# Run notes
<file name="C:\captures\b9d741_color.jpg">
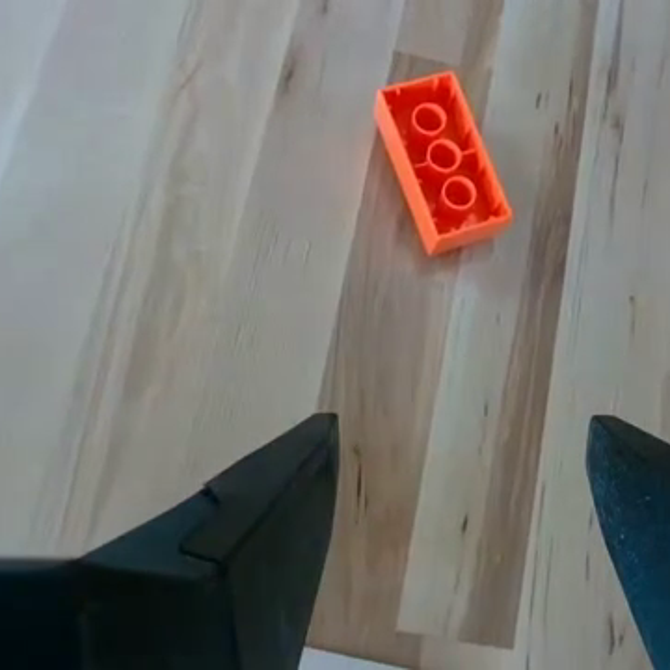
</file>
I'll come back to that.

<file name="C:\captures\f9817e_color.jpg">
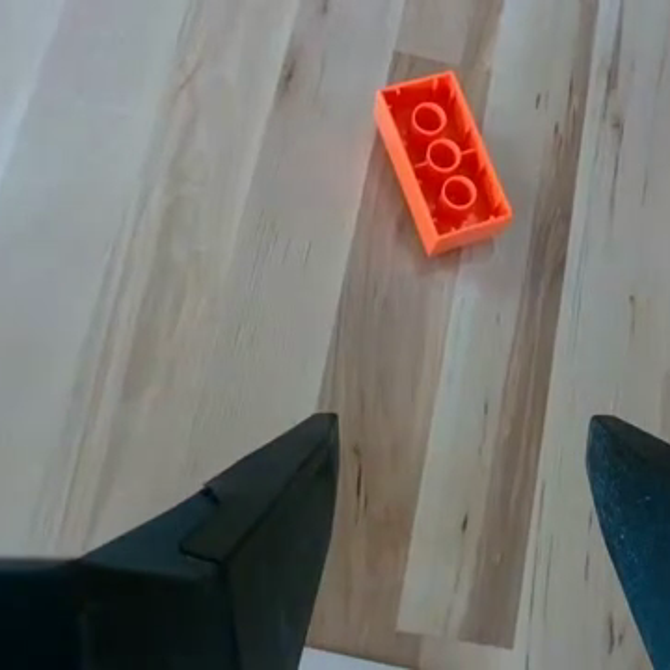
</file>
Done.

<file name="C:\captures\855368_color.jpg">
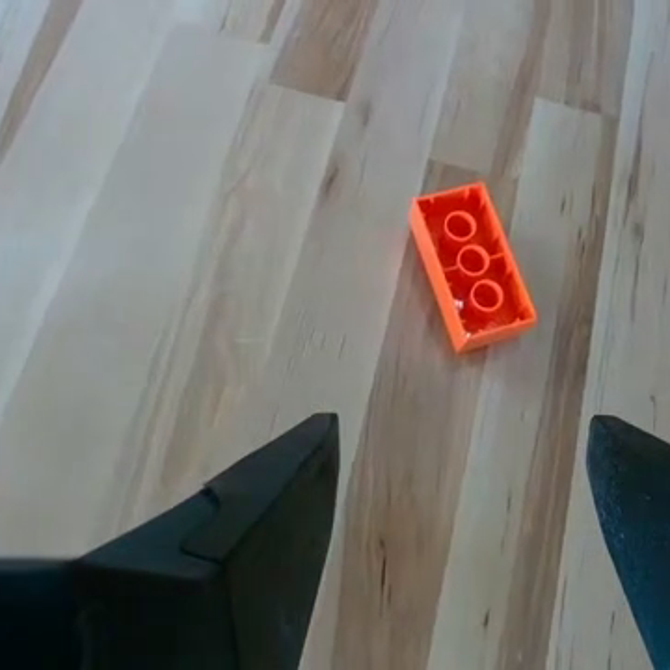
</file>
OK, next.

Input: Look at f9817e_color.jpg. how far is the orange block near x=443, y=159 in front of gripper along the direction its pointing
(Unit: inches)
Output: It's 5.9 inches.
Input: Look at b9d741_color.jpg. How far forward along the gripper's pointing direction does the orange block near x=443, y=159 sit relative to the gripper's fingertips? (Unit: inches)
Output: About 5.9 inches, forward only.
